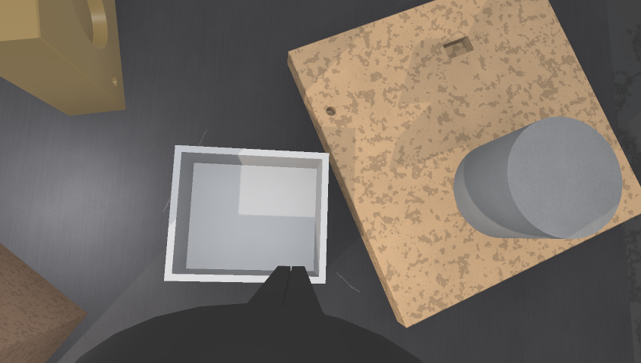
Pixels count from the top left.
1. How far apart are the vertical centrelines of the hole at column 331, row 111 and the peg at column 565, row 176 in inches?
3.6 inches
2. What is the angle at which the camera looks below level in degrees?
80°
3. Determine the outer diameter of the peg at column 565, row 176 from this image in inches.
1.9 inches
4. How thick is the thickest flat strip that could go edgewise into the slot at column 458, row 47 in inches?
0.3 inches
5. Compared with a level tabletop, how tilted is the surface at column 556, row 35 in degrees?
0°
